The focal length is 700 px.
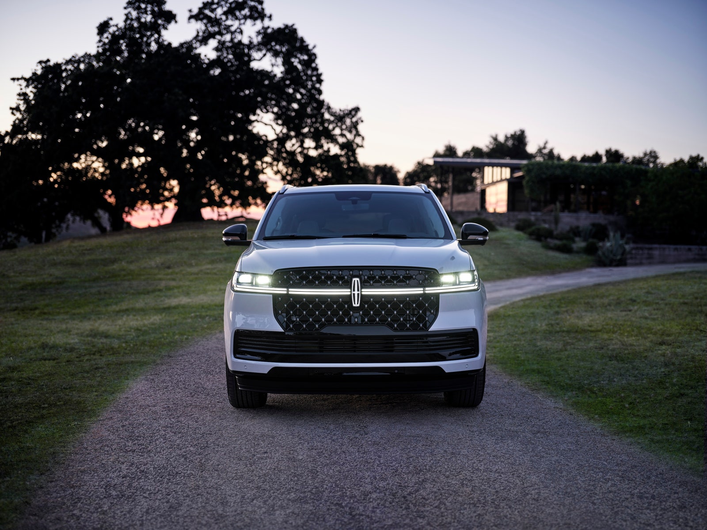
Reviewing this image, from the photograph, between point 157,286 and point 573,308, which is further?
point 157,286

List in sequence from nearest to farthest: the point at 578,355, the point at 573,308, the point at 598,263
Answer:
the point at 578,355
the point at 573,308
the point at 598,263

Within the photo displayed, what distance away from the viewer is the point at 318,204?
22.9 ft

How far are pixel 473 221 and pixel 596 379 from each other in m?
31.7

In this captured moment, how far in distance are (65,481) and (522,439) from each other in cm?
307

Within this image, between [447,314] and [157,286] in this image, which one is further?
[157,286]

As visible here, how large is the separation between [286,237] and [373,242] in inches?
35.1

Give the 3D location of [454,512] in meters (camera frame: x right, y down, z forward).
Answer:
(0.52, 1.28, 3.66)

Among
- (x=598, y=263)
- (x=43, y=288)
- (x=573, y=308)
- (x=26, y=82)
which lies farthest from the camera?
(x=26, y=82)

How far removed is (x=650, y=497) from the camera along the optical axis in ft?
12.7

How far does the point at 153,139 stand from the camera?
3591 centimetres

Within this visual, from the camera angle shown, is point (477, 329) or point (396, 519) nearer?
point (396, 519)

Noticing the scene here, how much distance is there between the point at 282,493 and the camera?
3.95 meters

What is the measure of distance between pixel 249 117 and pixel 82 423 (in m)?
34.3

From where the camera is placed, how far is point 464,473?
4277 mm

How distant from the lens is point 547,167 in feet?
153

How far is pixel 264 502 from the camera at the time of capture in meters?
3.81

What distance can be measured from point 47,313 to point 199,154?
82.8 ft

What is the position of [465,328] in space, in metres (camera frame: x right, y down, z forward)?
(0.85, 0.48, 5.35)

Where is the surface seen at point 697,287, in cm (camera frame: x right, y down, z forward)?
(837, 54, 1711)

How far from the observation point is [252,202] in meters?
39.7

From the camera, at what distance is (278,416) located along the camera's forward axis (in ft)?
18.9

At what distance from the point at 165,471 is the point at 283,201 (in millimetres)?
3394
